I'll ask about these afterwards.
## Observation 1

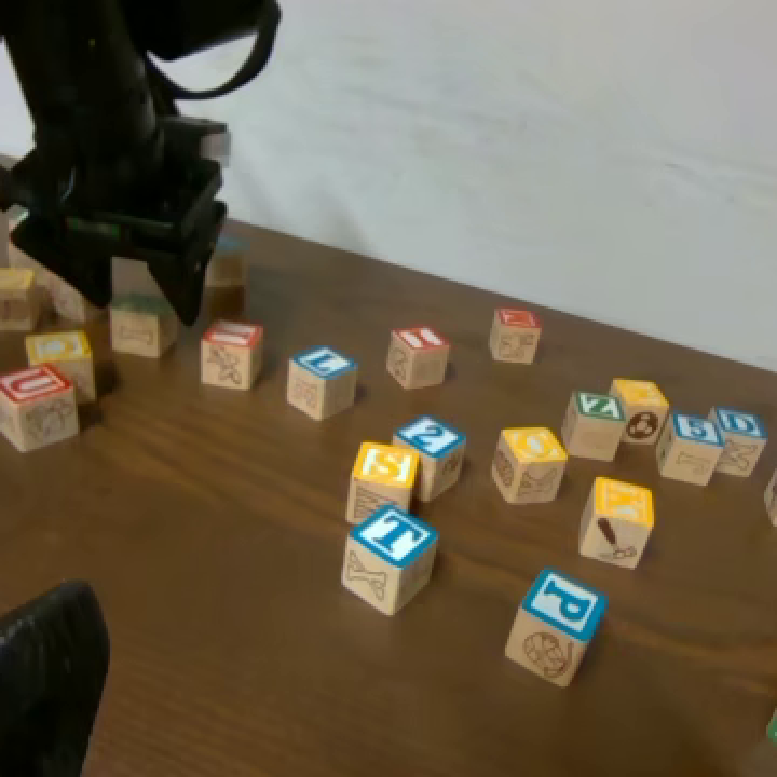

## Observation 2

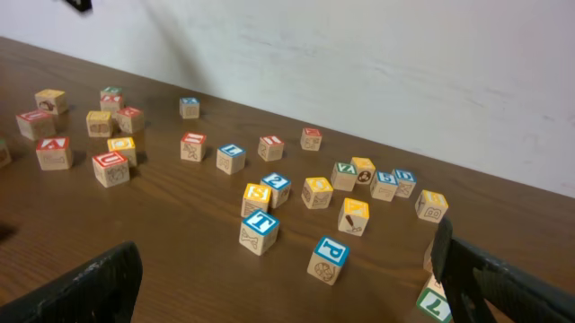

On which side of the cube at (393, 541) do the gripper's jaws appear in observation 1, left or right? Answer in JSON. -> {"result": "right"}
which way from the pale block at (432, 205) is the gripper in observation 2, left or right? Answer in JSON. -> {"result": "left"}
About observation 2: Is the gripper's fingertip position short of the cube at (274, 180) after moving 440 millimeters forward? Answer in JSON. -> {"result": false}
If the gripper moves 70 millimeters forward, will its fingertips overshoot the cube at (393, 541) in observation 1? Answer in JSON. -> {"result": false}
